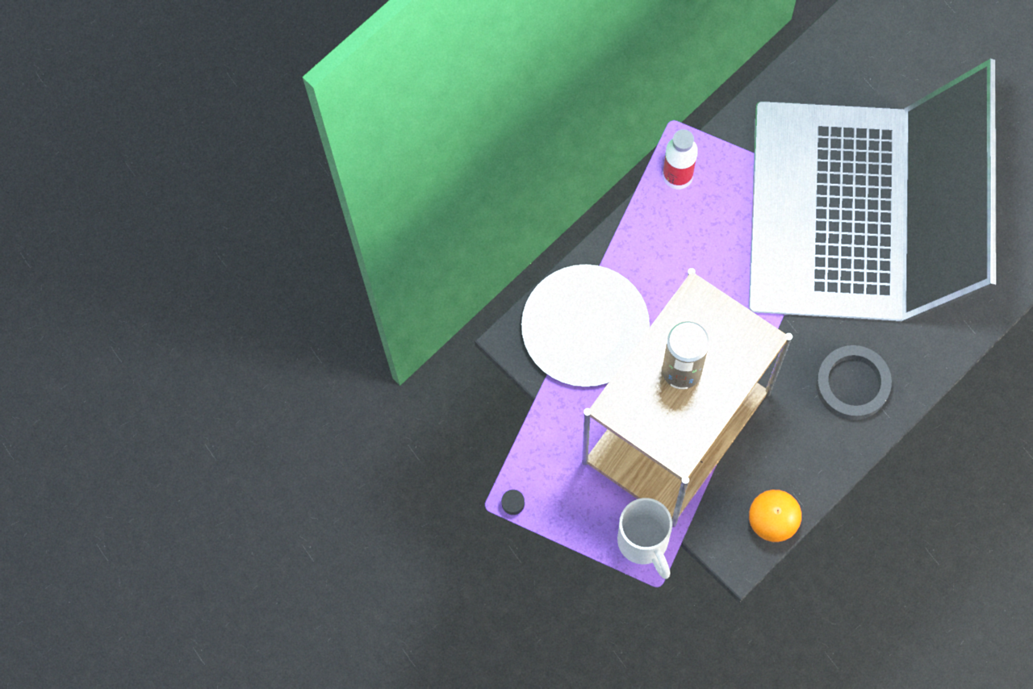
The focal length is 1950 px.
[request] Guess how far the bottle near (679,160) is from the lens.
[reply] 9.3ft
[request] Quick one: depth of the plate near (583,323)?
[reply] 9.4ft
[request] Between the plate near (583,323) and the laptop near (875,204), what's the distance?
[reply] 1.5ft
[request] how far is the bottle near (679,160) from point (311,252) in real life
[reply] 3.8ft
